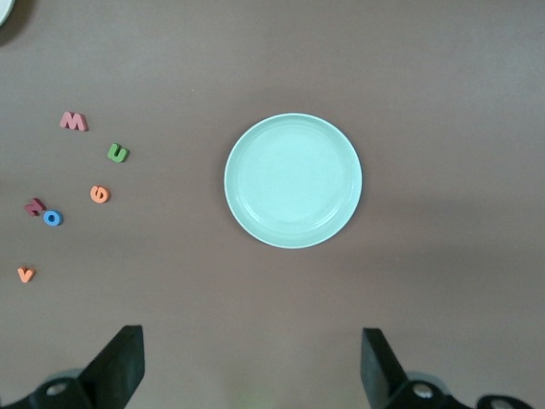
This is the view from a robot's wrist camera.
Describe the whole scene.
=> A round turquoise plate sits near the middle of a plain grey-brown surface, with several small colourful letter-shaped pieces scattered to its left. The edge of a white object shows in the top left corner, and two black gripper fingers reach in from the bottom.
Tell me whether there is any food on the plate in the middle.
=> No, there is no food on the plate.
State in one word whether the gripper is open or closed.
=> Open
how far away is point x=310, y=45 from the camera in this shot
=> 51.0 centimeters
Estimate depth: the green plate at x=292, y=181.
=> 55.6 centimeters
